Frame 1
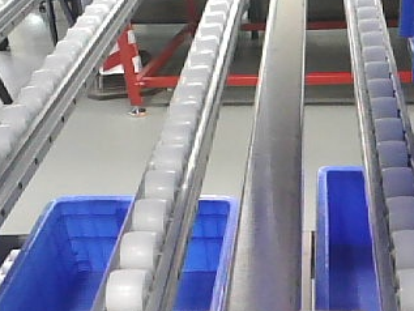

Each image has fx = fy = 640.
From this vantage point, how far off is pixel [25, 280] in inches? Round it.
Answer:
41 inches
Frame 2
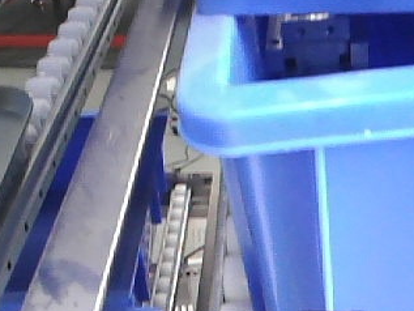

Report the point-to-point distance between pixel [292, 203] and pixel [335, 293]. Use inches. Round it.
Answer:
2 inches
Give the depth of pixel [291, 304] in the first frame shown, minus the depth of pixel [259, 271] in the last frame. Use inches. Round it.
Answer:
3 inches
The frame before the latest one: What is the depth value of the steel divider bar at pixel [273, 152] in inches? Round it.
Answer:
20 inches
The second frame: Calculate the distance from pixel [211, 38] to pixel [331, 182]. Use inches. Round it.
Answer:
3 inches
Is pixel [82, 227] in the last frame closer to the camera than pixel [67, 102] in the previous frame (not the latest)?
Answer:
yes
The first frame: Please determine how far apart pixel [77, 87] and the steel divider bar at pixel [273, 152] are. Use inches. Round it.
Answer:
11 inches
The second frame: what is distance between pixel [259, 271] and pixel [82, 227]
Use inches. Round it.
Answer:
5 inches
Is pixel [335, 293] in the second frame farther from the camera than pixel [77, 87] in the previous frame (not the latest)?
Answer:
no
